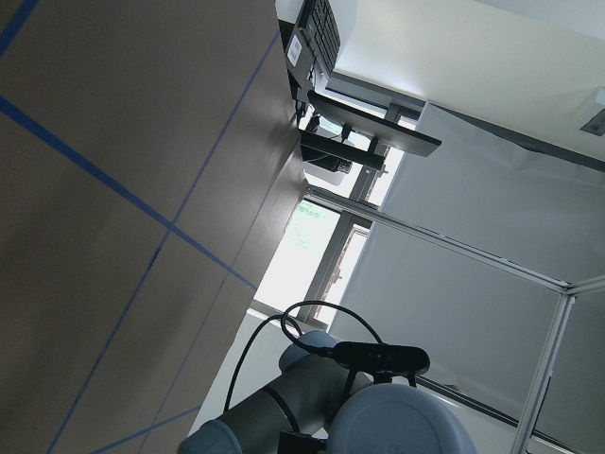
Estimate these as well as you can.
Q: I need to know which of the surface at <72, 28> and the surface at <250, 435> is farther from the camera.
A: the surface at <250, 435>
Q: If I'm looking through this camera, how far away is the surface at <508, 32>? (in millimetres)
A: 2183 mm
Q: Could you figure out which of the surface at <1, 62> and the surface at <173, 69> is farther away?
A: the surface at <173, 69>
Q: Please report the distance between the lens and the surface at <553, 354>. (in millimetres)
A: 1322 mm
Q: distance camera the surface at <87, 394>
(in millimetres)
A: 639 mm
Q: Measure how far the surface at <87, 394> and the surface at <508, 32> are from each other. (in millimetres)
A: 2381 mm
